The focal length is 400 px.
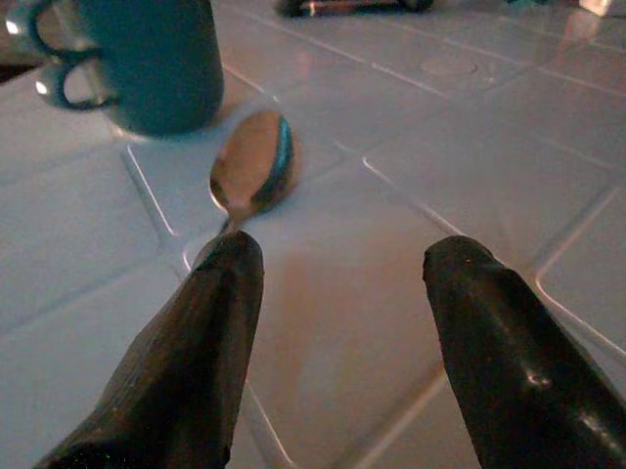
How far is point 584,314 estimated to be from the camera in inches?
4.99

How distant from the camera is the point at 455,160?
0.648 ft

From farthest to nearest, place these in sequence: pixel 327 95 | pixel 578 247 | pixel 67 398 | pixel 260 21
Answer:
pixel 260 21 > pixel 327 95 > pixel 578 247 > pixel 67 398

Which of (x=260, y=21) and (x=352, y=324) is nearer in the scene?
(x=352, y=324)

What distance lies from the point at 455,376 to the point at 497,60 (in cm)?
29.9

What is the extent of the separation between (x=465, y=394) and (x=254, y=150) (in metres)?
0.150

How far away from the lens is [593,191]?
0.579 ft

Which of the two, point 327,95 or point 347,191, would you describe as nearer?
point 347,191

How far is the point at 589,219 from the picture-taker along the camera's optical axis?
0.531 feet

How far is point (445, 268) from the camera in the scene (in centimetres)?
8.8

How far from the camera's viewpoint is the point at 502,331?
66 millimetres

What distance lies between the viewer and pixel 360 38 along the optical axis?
357 mm

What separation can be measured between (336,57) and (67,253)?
0.250 m

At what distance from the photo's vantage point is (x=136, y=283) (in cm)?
14.2

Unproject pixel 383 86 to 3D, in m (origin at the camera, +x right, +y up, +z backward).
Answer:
(0.048, 0.099, -0.273)

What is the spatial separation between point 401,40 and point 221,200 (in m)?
0.265

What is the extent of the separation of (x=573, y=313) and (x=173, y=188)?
0.547 ft

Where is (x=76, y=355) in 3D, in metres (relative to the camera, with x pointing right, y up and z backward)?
(-0.074, -0.039, -0.122)

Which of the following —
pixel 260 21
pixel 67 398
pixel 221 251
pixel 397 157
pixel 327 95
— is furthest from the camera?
pixel 260 21

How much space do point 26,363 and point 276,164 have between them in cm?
12.1

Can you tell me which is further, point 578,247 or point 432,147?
point 432,147

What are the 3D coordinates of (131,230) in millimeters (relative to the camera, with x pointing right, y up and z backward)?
(-76, 0, -163)

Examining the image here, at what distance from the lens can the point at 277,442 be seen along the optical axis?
98 millimetres
